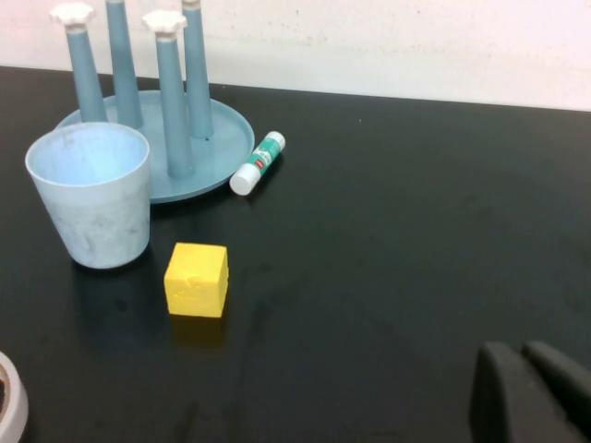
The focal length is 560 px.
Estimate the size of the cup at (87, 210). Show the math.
Actual span ≈ 10.0 cm
Opposite edges: (87, 123), (87, 267)
Span in the image = 267 - 123 = 144 px
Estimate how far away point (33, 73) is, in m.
0.601
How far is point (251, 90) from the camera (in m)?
0.604
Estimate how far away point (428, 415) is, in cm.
31.9
